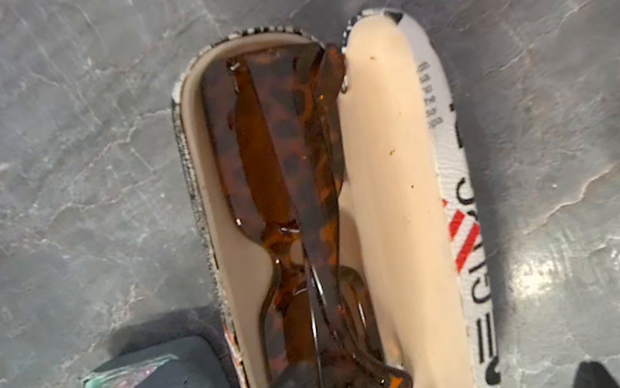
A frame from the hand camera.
Tell me the distance between the camera and the spot at pixel x=162, y=311.
26.9 cm.
Distance from camera to the spot at pixel x=51, y=261: does it exceed 50 cm? Yes or no?
No.
Would the spot at pixel x=618, y=263 be more than 9 cm from the camera in this shot? Yes or no?
Yes.
Which one is deeper in the image, the spot at pixel x=168, y=221 or the spot at pixel x=518, y=201?
The spot at pixel x=168, y=221.
In terms of distance to the camera, which is greater: the spot at pixel x=86, y=136 or the spot at pixel x=561, y=186?
The spot at pixel x=86, y=136.
How far would I have to move to get from the spot at pixel x=561, y=186 to the spot at pixel x=168, y=221 in a straight line?
17.6 cm.
Estimate how far the spot at pixel x=51, y=261 lies from the spot at pixel x=86, y=136 in the physical scene.
6.9 cm.
